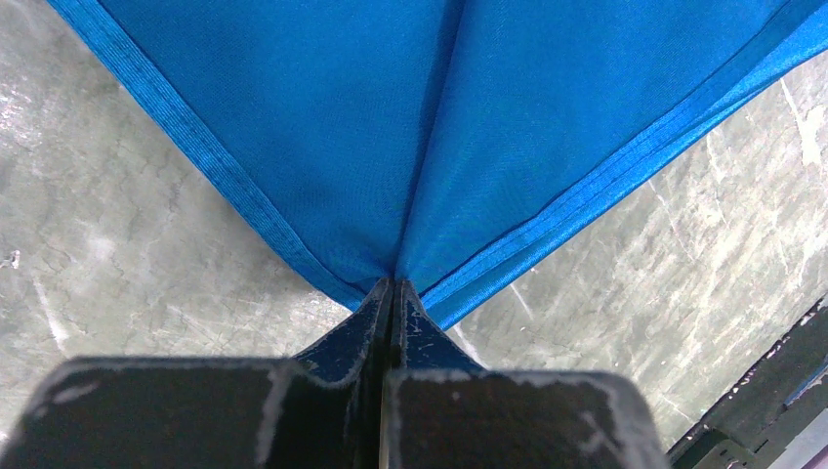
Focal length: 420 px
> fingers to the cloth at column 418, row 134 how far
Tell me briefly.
Roughly 5.3 centimeters.
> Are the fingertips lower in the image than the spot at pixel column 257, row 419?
No.
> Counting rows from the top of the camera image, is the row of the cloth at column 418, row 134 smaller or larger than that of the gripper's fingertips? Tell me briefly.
The row number is smaller for the cloth at column 418, row 134.
